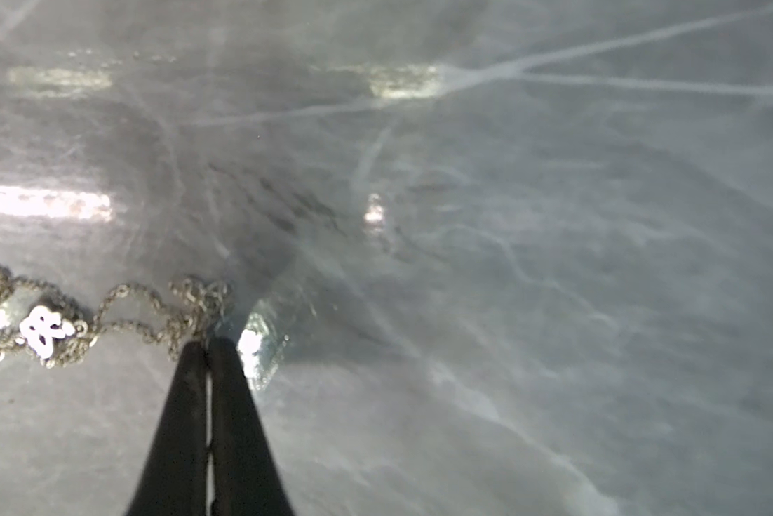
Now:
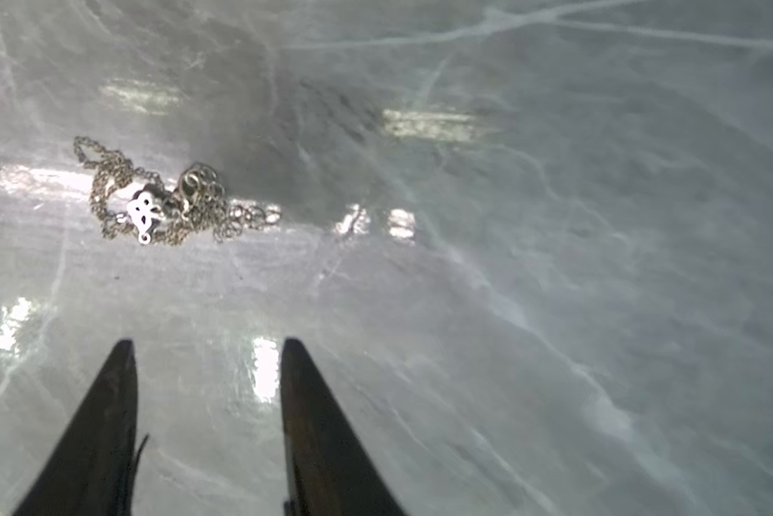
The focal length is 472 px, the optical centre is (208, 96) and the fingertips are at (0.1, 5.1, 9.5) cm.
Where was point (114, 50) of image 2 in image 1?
out of view
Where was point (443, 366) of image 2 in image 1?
[406, 467]
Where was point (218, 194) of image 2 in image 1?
[126, 301]
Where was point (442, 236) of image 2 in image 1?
[397, 330]
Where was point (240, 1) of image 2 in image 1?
[122, 69]
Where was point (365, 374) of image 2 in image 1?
[318, 482]
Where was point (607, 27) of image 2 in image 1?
[583, 80]
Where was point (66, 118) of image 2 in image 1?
out of view
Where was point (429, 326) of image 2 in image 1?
[388, 427]
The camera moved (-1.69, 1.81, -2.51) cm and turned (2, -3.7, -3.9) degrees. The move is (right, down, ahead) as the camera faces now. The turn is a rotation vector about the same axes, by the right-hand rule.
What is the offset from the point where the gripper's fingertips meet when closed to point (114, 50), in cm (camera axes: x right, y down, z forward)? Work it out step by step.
Match in image 1: out of view, so can't triangulate
Depth by eye ~ 11.6 cm
Right of the camera = (x - centre x) * depth / focal length = (114 - 208) * 11.6 / 472 = -2.3 cm
Down from the camera = (y - centre y) * depth / focal length = (50 - 96) * 11.6 / 472 = -1.1 cm
Offset = (right, down, depth) - fingertips = (-2.3, -1.1, 11.6) - (0.1, 5.1, 9.5) = (-2.4, -6.2, 2.1) cm
If I closed now, would that point be between the fingertips? no
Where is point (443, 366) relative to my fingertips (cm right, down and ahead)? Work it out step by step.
Match in image 1: (406, 467)
Lens distortion: small
With the camera's turn undone = (406, 467) rotated by (-2, 3.7, 3.9) degrees = (421, 520)
Parallax in y = 520 - 366 = 154 px
Pixels from centre = 520 - 96 = 424 px
Depth = (focal length * move down - pixels from centre * move ahead) / parallax = (472 * 1.81 - 424 * (-2.51)) / 154 = (854.32 - (-1064.24)) / 154 = 1918.56 / 154 = 12.5 cm
Right of the camera ~ 6.2 cm
Down from the camera ~ 6.7 cm
Offset = (right, down, depth) - fingertips = (6.2, 6.7, 12.5) - (0.1, 5.1, 9.5) = (6.1, 1.6, 3.0) cm
If I closed now, would that point be between the fingertips? no
